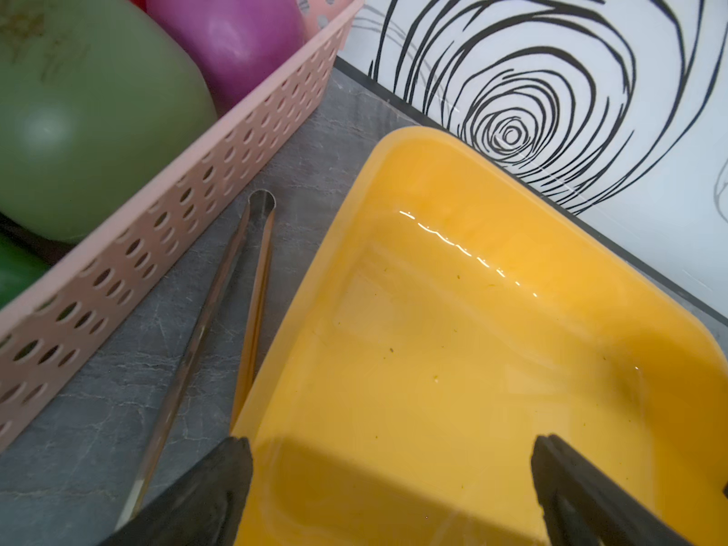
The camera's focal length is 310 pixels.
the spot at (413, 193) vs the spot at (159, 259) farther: the spot at (413, 193)
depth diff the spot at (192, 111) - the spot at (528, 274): -0.121 m
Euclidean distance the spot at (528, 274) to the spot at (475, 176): 0.108 m
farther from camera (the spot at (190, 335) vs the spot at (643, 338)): the spot at (643, 338)
